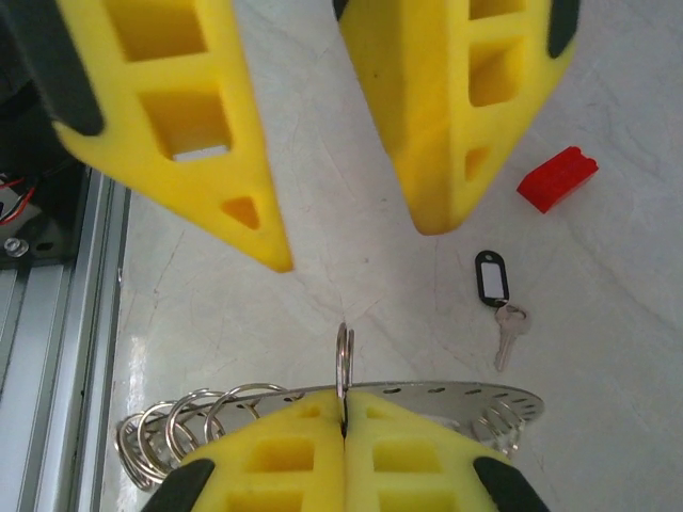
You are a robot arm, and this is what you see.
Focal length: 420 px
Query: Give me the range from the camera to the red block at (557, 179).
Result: 34.5 centimetres.
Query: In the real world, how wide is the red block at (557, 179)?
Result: 3.2 centimetres.
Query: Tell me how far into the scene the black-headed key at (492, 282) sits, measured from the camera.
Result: 31.0 centimetres.
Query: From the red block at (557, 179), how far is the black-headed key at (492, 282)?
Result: 11.2 centimetres.
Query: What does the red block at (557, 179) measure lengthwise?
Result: 6.3 centimetres.
